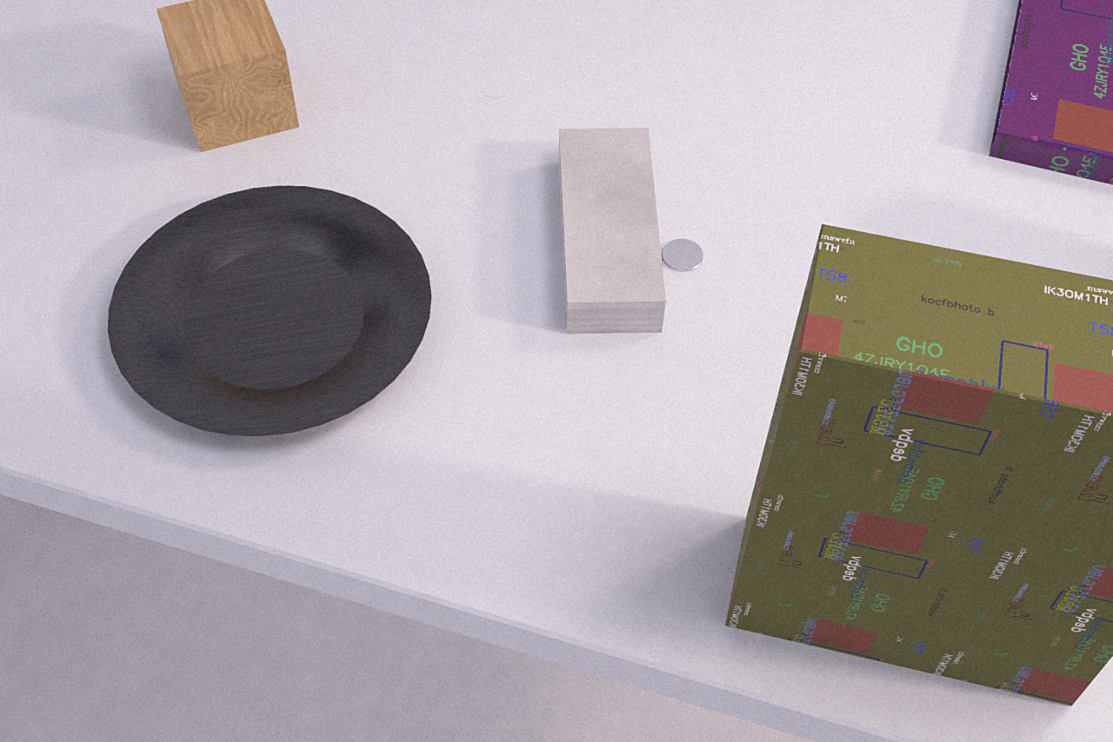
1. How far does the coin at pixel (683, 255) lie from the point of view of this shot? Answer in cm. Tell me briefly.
It's 75.9 cm away.
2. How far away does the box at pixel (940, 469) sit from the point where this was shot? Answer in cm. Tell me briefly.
Roughly 49.5 cm from the viewpoint.
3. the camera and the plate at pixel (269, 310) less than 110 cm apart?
yes
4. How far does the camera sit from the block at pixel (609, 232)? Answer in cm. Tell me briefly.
Estimated at 73.6 cm.
